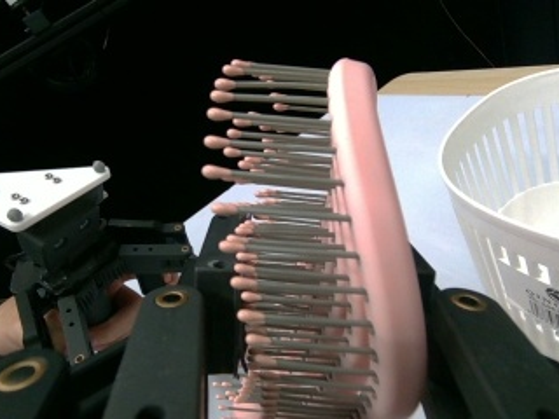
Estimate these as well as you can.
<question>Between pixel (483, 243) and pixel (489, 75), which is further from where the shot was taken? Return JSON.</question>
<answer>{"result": "pixel (489, 75)"}</answer>
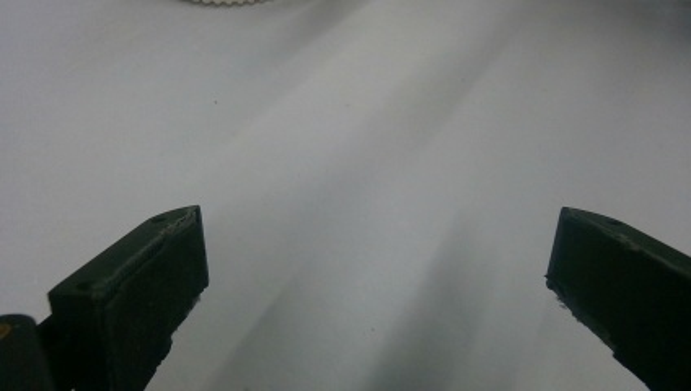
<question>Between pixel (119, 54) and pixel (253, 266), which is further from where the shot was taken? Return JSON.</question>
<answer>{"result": "pixel (119, 54)"}</answer>
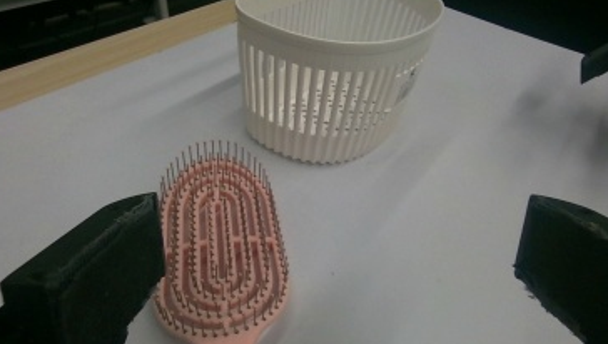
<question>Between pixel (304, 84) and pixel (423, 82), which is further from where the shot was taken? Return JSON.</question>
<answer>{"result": "pixel (423, 82)"}</answer>
